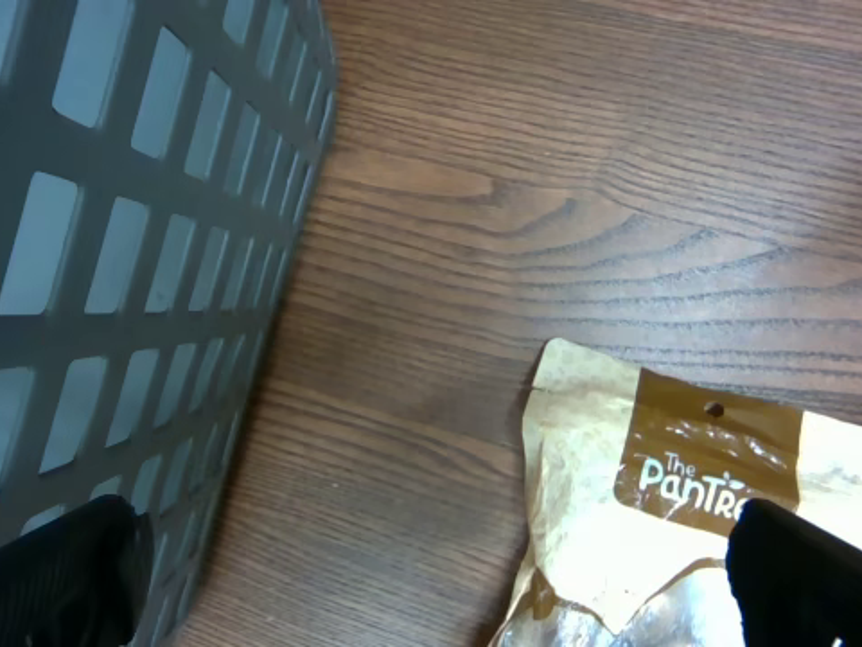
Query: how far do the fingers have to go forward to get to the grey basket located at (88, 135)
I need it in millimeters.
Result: approximately 46 millimeters
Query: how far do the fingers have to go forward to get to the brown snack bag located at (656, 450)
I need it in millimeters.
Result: approximately 124 millimeters
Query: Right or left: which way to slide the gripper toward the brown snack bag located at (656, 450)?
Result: right
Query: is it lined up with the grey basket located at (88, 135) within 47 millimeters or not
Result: no
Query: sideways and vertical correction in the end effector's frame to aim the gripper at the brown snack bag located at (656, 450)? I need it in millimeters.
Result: 98 millimeters to the right / 81 millimeters down
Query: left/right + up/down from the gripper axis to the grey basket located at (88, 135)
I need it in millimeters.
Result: 63 millimeters to the left / 56 millimeters up
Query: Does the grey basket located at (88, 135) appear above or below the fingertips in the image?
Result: above
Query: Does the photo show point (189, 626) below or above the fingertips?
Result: below
